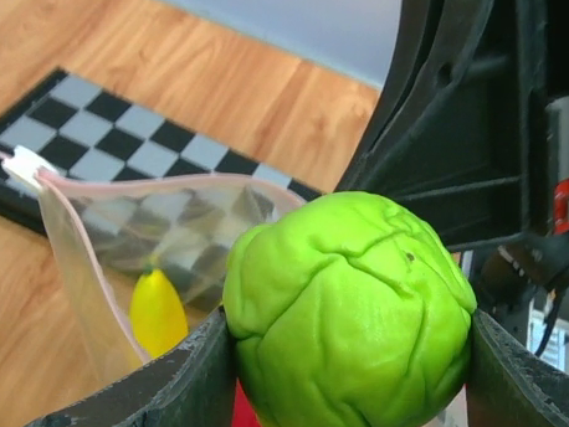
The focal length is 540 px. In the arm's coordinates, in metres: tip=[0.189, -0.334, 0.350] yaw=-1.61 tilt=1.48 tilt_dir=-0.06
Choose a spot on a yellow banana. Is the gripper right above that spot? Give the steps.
Yellow banana: pixel (155, 308)
Going straight down, the gripper lands at: (356, 319)
Gap right in the picture ≈ -0.077 m
Gap up in the picture ≈ 0.062 m
Picture right, in the arm's axes = (cos(yaw), sin(yaw)) = (cos(-1.61), sin(-1.61)) = (-0.039, -0.999)
Picture up, in the arm's axes = (-sin(yaw), cos(yaw)) = (0.999, -0.039)
Move = gap right × picture right + gap up × picture up = -0.077 × (-0.039, -0.999) + 0.062 × (0.999, -0.039) = (0.065, 0.075) m
New position = tip + move = (0.189, -0.334) + (0.065, 0.075) = (0.254, -0.259) m
Distance to move = √(0.065² + 0.075²) = 0.099 m
Lined up (within 0.02 m)? 0.099 ≥ 0.02, so no
